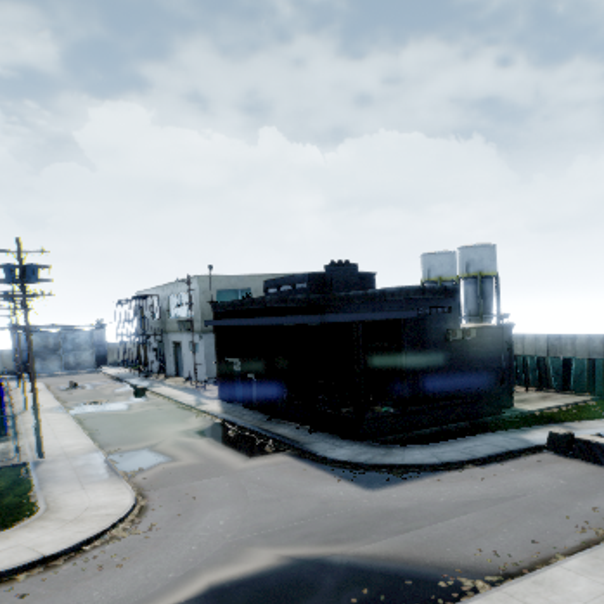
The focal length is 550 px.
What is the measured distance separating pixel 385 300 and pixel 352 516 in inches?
588

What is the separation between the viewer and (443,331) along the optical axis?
28922 millimetres

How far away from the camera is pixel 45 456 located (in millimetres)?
25869

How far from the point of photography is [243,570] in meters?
12.9

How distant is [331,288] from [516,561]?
24012 mm

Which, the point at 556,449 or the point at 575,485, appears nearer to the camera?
the point at 575,485

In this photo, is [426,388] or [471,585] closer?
[471,585]

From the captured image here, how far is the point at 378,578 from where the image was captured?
470 inches

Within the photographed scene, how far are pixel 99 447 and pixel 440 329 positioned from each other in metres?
18.5

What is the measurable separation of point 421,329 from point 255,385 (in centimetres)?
1229

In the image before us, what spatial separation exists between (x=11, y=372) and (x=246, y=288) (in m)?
40.9

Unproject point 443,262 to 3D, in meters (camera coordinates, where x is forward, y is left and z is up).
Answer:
(64.64, -16.62, 4.26)

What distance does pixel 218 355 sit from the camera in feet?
133

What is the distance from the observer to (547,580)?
430 inches

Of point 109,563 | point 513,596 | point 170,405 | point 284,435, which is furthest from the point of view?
point 170,405

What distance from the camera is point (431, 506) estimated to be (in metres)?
16.4

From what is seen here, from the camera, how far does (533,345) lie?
45251 mm

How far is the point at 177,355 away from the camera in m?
60.2

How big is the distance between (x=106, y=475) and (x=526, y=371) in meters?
28.9

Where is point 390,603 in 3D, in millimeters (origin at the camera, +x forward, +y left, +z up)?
(10844, -1862, -6360)

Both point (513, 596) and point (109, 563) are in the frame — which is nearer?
point (513, 596)

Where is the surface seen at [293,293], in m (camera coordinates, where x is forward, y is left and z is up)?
(37.09, 0.49, 0.35)

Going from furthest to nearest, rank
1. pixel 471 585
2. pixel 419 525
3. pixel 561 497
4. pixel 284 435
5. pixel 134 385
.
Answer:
pixel 134 385
pixel 284 435
pixel 561 497
pixel 419 525
pixel 471 585
